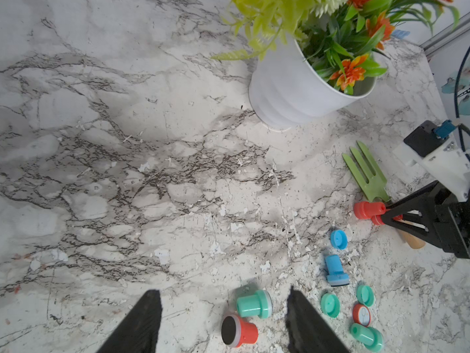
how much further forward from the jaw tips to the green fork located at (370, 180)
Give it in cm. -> ~27.5 centimetres.
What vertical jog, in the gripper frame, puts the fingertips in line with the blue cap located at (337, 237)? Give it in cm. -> 13.8 centimetres down.
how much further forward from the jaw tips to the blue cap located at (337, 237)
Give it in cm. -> ~18.9 centimetres.
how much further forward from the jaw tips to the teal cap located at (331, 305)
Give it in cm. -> ~12.6 centimetres.
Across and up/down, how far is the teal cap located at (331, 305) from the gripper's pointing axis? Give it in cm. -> 14.7 centimetres right / 19.3 centimetres down.
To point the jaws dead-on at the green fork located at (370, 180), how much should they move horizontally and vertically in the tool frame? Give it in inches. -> 10.2 inches right / 3.8 inches down.
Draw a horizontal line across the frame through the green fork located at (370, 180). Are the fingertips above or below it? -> Below.
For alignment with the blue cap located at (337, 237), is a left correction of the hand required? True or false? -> False.
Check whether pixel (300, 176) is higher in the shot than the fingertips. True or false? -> True.
